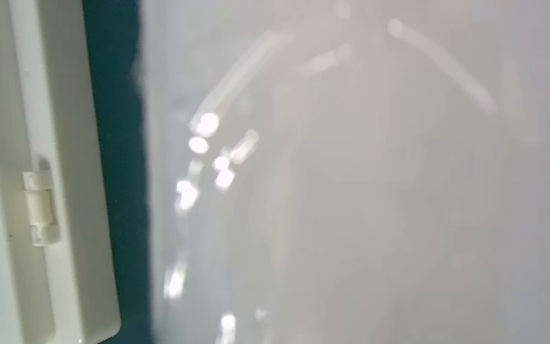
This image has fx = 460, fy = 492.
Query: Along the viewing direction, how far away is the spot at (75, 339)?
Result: 8.5 in.
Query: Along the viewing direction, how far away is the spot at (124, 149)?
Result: 8.6 in.
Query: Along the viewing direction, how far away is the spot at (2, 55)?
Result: 8.2 in.
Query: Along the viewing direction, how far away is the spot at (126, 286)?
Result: 8.9 in.
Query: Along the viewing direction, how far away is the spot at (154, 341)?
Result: 8.7 in.
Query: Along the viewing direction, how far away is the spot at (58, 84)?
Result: 8.2 in.
